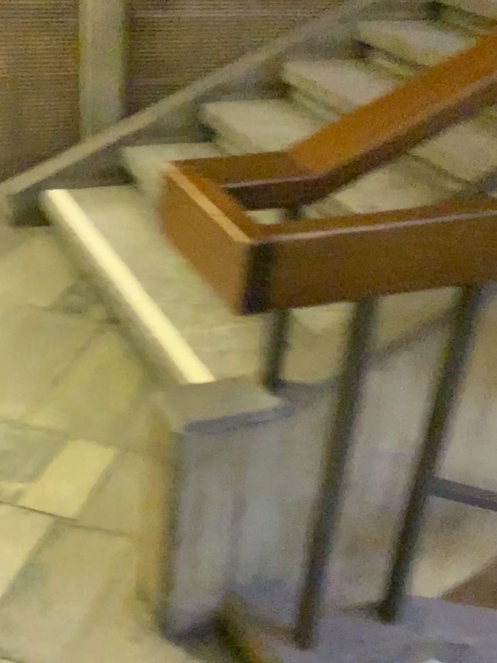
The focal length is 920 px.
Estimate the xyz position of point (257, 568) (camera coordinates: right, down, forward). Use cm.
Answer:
(2, 47, 180)

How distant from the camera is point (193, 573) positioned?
1748 mm

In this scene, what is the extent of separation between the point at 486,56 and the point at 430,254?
0.41 m

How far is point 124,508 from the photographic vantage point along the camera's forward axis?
6.91 ft

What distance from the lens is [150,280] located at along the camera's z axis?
113 inches

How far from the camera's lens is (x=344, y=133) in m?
1.48

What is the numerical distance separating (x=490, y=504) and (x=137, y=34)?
2.41 m

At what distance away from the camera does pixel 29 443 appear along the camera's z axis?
2.30m

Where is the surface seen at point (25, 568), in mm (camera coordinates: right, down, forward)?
(-472, 502, 1916)

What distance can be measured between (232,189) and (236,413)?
1.37 feet

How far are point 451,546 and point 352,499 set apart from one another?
1.02 ft

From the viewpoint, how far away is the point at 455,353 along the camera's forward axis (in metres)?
1.61

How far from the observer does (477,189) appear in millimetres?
1763

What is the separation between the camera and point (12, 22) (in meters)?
3.34

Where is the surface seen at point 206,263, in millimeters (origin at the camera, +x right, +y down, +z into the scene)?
(-65, -105, 1413)

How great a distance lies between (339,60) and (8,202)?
1.42m

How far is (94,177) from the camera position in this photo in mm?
3608
